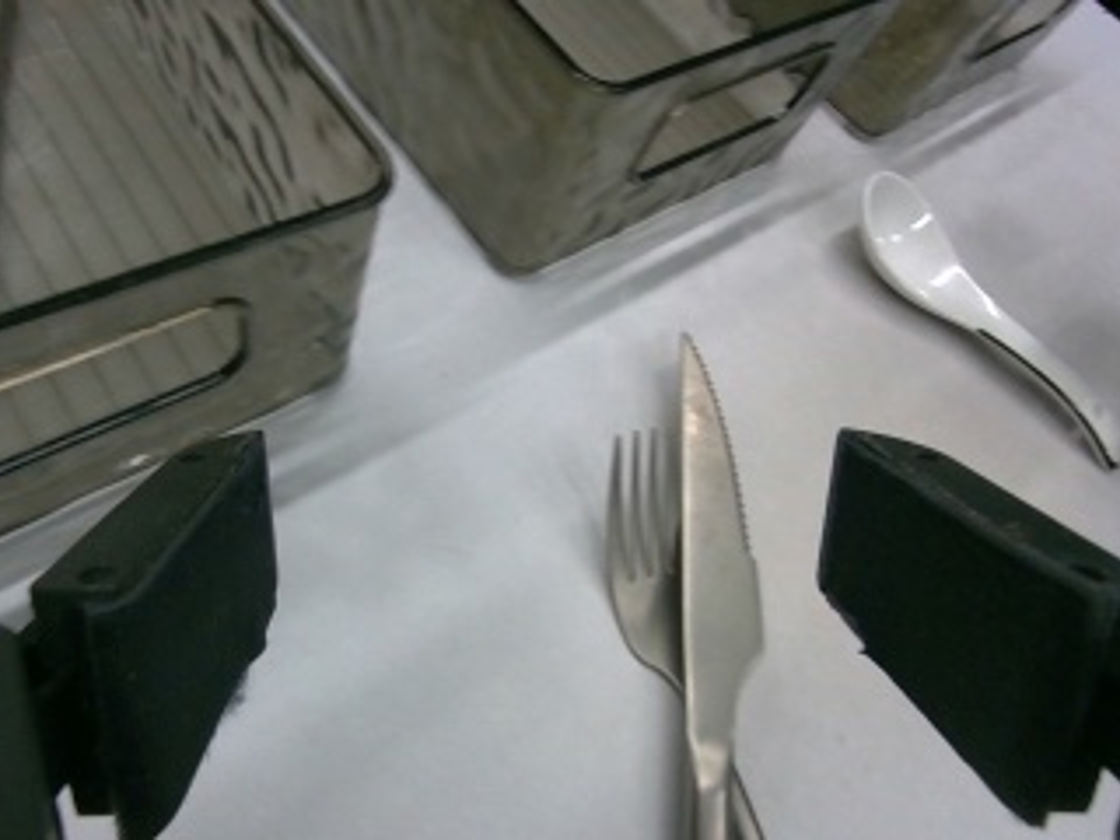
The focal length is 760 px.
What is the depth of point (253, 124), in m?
0.195
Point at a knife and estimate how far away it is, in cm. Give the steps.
Pixel: (719, 568)
Edges: (682, 588), (756, 587)
Apparent span = √((756 − 682)² + (588 − 587)²) = 74 px
Real span ≈ 2.1 cm
Distance from the camera = focal length × real span / apparent span = 760 × 2.1 / 74 = 21.6 cm
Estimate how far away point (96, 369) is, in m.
0.194
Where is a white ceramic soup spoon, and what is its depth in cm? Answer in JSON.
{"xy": [904, 236], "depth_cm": 28.0}
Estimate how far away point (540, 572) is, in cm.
20.1
